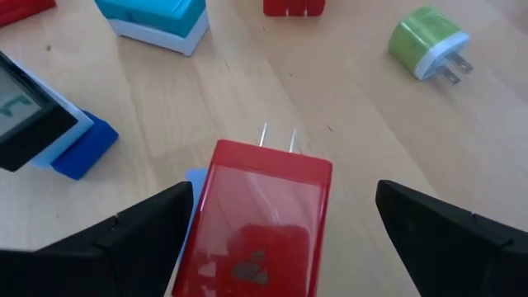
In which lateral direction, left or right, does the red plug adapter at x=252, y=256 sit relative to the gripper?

Left.

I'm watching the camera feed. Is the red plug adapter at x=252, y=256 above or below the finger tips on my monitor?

Below.

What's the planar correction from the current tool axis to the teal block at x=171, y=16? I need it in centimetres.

Left by 6.7 centimetres, then up by 7.4 centimetres.

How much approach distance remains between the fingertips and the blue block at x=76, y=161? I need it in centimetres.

3.5 centimetres.

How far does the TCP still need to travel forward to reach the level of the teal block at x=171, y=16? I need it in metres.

0.082 metres.

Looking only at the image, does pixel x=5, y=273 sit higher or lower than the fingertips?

Lower.

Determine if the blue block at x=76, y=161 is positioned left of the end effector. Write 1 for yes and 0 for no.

1

